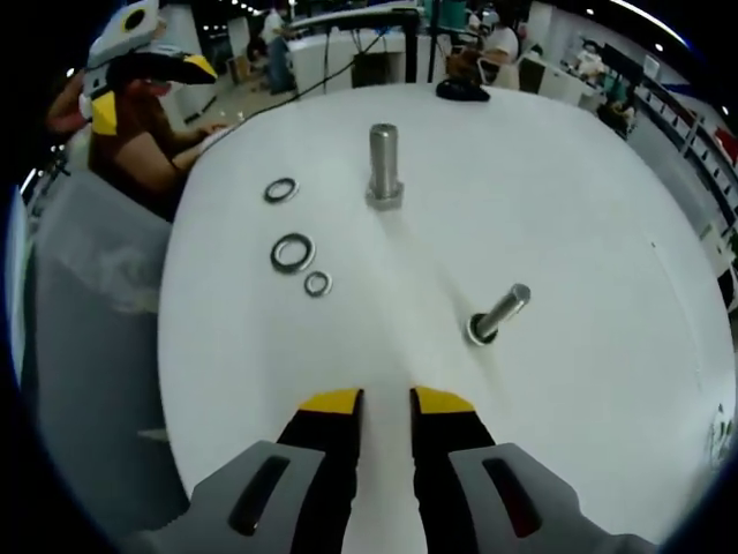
[request] Q: distance between the large upright bolt at (384, 161) and the surface at (251, 423)? A rough figure will do.
[reply] 19 centimeters.
[request] So which is further, the small upright bolt at (501, 313) or the large upright bolt at (384, 161)?
[reply] The large upright bolt.
[request] Looking at this photo, is the surface at (251, 423) farther from the camera than the surface at (454, 201)? Yes or no?
[reply] No.
[request] What distance is the surface at (300, 365) from the camera at? A rough figure will do.
[reply] 14 centimeters.
[request] please estimate depth for the surface at (338, 241)
A rough figure will do.
[reply] 18 centimeters.
